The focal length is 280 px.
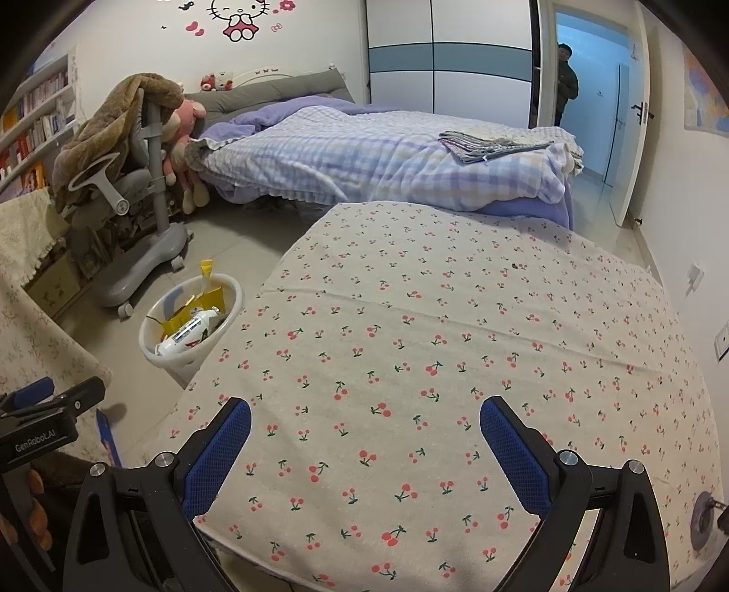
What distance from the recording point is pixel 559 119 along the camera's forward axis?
213.8 cm

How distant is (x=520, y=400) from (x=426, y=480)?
4.56 inches

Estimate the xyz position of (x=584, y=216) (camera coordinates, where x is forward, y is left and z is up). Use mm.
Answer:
(1433, -1533, 735)

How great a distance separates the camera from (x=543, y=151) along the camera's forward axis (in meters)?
0.39

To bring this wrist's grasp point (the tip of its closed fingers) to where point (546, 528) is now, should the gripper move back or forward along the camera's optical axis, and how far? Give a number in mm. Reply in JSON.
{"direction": "back", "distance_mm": 90}

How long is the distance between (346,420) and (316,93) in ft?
7.86

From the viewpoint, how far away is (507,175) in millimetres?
399

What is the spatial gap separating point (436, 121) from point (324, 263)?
3.904ft

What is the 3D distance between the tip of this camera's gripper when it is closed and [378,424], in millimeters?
107

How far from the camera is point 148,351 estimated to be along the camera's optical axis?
0.30 meters

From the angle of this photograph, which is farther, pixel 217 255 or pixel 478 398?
pixel 217 255

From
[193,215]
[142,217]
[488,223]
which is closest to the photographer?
[488,223]

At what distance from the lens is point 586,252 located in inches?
15.59

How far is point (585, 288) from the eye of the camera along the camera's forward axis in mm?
340

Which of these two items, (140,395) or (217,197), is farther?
(217,197)

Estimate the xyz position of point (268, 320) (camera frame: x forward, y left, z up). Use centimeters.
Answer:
(32.6, 11.8, 0.0)

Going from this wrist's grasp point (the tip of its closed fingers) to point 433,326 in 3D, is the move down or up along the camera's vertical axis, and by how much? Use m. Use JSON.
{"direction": "up", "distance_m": 0.030}

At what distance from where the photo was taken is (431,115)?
1.42 meters

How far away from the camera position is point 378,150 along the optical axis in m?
0.60

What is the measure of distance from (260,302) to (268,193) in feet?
2.64

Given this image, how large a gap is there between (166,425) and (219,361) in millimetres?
99

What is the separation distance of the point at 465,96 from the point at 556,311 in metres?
2.44

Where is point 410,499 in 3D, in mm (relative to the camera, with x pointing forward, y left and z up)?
(176, -33, -132)

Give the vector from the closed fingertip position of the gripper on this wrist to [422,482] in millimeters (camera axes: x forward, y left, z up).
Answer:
(56, -41, -86)

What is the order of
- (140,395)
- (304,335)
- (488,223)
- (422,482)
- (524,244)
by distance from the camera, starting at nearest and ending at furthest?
(422,482)
(304,335)
(524,244)
(488,223)
(140,395)

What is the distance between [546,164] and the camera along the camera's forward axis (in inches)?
14.64

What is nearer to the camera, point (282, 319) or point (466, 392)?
point (466, 392)
